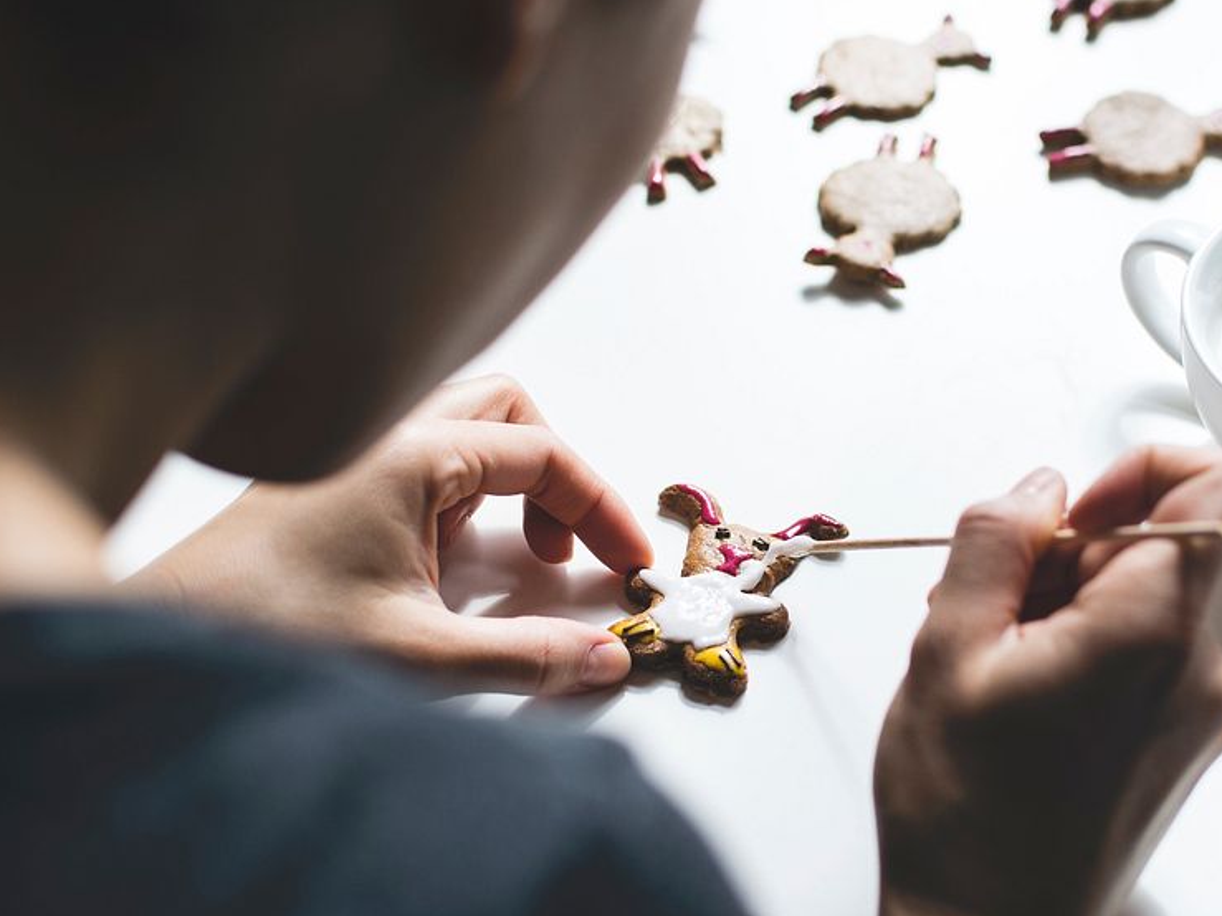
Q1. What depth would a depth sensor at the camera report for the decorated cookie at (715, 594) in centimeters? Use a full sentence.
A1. The camera sees the decorated cookie at (715, 594) at a depth of 66.3 centimetres.

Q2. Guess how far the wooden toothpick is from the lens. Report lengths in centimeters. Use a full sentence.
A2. The wooden toothpick appears at a camera distance of 59.4 centimetres.

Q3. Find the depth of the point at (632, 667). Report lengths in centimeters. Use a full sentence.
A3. The point at (632, 667) sits 65.4 centimetres from the camera.

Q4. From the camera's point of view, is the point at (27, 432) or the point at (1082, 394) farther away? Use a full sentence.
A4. In this photo, of the point at (1082, 394) and the point at (27, 432), the more distant one is the point at (1082, 394).

